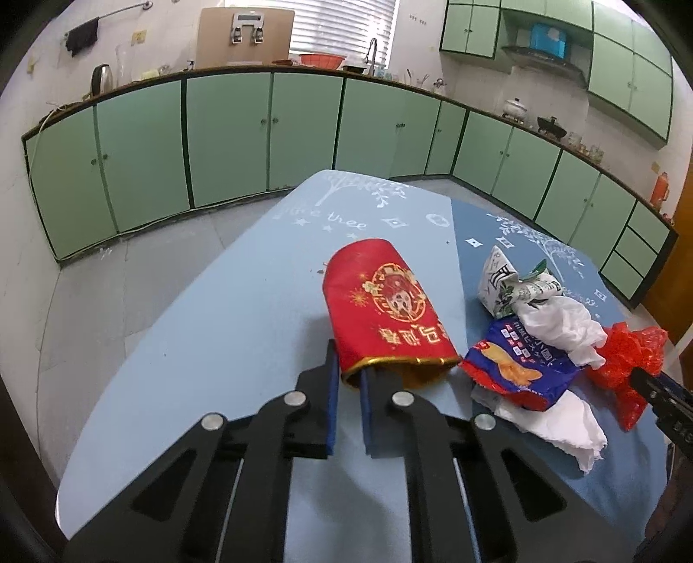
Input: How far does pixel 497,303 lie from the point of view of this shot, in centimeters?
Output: The depth is 19.0 centimeters.
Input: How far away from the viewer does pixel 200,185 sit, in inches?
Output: I'd estimate 45.0 inches.
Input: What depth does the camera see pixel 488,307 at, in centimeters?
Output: It's about 20.4 centimeters away.
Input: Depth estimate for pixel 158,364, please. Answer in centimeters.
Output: 13.7 centimeters from the camera.
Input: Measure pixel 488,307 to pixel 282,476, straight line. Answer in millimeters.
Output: Around 207 millimeters, point to point.
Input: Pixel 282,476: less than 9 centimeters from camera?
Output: yes
